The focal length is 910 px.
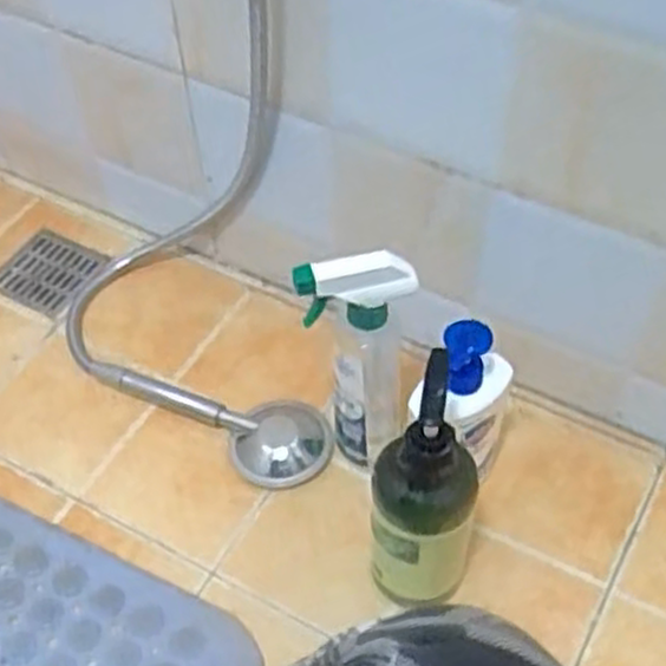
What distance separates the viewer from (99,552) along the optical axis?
2.531 feet

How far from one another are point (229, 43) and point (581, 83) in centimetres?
28.8

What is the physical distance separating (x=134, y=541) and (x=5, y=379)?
0.771ft

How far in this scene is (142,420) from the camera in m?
0.861

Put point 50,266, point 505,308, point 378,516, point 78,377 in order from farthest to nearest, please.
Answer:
1. point 50,266
2. point 78,377
3. point 505,308
4. point 378,516

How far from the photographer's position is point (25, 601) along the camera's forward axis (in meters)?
0.743

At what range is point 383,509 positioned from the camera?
0.652 meters

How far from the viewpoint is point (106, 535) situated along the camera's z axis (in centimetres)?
78.2

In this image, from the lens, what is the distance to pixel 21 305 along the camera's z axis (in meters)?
0.960

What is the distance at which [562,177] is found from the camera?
68.5 cm

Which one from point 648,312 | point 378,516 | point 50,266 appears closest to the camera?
point 378,516

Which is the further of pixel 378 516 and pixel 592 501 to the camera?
pixel 592 501

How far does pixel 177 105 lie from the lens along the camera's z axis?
837mm

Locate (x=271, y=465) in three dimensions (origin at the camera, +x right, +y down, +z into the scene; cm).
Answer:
(-5.7, 12.2, 81.8)

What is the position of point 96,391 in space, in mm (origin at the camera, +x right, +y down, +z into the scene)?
(-231, 58, 881)

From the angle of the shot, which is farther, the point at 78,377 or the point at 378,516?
the point at 78,377

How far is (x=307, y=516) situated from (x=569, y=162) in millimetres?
368

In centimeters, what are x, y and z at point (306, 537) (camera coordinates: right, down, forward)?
(-2.4, 18.2, 78.9)

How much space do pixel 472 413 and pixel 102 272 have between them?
0.474 m

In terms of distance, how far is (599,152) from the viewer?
65.4 cm

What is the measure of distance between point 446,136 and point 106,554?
1.466 ft

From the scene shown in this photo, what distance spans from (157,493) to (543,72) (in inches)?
18.64

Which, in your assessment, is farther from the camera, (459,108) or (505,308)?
(505,308)
